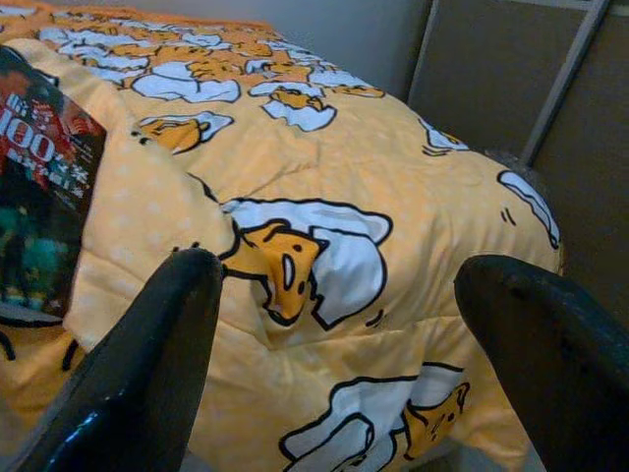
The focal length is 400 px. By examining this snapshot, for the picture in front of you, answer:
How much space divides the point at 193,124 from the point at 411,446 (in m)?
0.496

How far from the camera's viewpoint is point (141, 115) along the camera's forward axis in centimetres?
54.4

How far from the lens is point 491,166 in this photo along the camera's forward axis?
0.566m

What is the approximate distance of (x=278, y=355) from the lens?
323 millimetres

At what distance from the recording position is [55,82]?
428 mm

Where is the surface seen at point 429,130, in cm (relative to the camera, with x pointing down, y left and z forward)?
(-17.1, -18.9, 65.3)

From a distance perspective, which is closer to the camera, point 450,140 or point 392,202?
point 392,202

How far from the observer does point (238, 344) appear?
0.298 m

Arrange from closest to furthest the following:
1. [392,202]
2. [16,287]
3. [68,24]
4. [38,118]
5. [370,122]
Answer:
[16,287]
[38,118]
[392,202]
[370,122]
[68,24]

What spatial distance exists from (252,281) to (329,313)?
0.098m

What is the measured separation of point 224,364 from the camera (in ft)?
0.978

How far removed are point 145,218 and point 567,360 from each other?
0.306 m

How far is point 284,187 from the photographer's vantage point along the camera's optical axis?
43.2cm

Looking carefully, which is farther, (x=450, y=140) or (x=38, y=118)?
(x=450, y=140)

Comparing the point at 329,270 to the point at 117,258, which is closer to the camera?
the point at 117,258

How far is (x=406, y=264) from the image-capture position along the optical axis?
40.7 centimetres

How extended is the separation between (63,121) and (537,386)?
397mm

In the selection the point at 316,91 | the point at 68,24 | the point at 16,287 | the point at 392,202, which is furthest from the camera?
the point at 68,24

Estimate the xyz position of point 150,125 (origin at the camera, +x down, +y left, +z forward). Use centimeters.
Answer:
(-14.2, 21.3, 51.6)

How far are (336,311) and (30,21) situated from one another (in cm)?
109.9

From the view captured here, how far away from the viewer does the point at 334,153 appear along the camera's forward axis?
1.676 ft

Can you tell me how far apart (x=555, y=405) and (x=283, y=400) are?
0.907 ft

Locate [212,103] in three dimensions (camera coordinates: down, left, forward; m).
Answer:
(-0.204, 0.159, 0.620)
